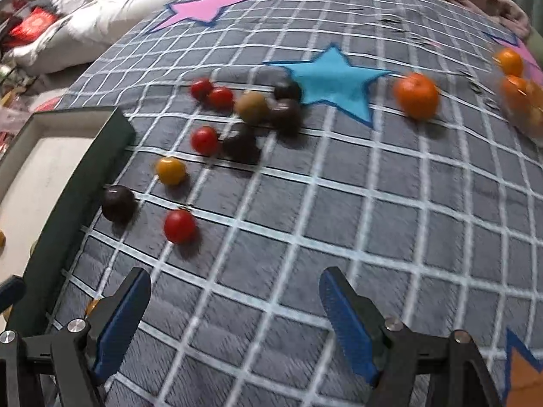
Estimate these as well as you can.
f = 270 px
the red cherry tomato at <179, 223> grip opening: 0.8 inches
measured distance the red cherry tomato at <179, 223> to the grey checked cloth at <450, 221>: 7.0 inches
